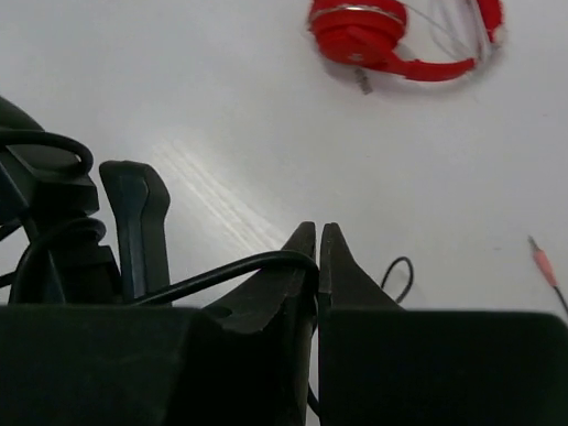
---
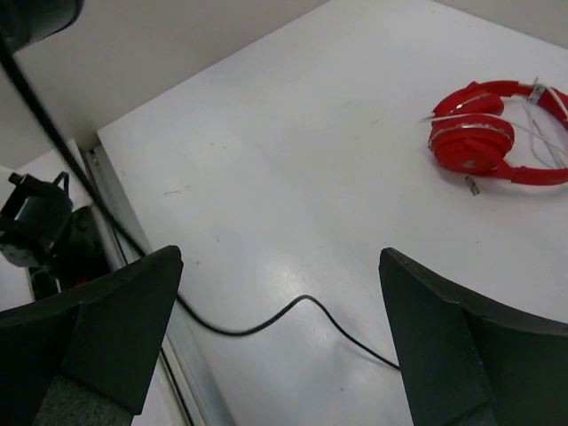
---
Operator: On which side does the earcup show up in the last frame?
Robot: Right
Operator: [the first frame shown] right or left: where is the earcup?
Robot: Right
